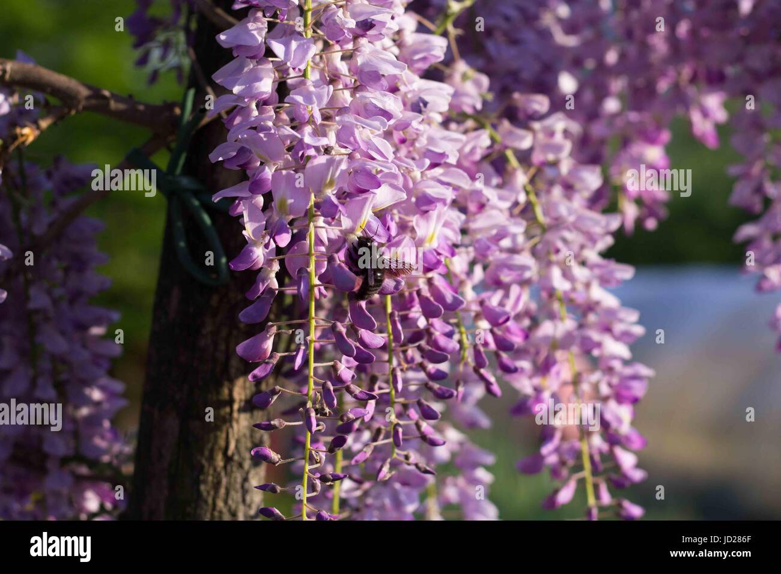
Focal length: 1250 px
1. Figure out the length of the vine stem located at (x=563, y=314). (Unit: inches) A rough figure will do.
7in
2. If I'm looking through this camera, how far away is the green plastic tie? (Unit: inches) A rough figure will do.
21in
3. How long is the green plastic tie from one end to the other? (Unit: inches) A rough figure will do.
3in
